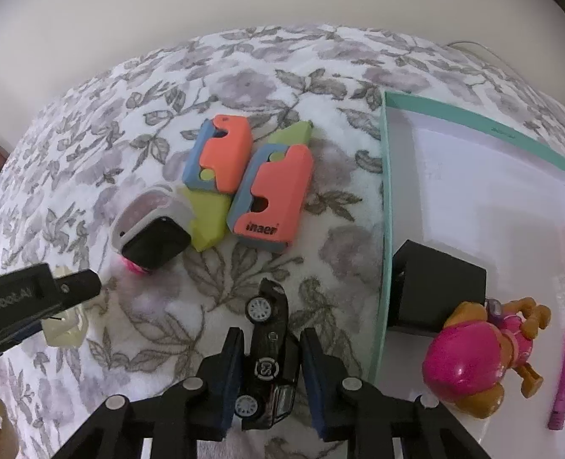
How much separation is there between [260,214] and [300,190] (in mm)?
28

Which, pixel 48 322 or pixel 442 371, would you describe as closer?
pixel 442 371

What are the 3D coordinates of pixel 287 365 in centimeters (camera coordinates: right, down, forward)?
(0.2, 5.6, 9.7)

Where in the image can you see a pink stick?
(564,383)

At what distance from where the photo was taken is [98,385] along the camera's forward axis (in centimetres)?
12.6

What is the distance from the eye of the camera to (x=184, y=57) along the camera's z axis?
301 mm

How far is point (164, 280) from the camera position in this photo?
0.507 ft

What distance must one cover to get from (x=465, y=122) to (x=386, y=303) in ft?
0.556

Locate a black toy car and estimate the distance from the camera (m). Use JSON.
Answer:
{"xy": [271, 360], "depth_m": 0.094}

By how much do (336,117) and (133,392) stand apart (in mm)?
252

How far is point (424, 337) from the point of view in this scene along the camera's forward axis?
4.61 inches

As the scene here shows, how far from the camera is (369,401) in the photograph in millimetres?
61

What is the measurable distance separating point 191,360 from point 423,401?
0.408ft

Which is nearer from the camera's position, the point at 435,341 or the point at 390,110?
the point at 435,341

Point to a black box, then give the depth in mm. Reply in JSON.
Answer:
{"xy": [433, 290], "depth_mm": 100}

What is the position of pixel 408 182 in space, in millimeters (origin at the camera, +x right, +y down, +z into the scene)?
(84, -34, 158)

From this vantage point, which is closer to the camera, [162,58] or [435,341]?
[435,341]

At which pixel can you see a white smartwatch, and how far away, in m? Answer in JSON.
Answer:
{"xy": [152, 233], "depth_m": 0.125}

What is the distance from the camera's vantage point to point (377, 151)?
0.176 meters

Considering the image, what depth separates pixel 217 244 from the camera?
16.0cm

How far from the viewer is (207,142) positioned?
0.170m
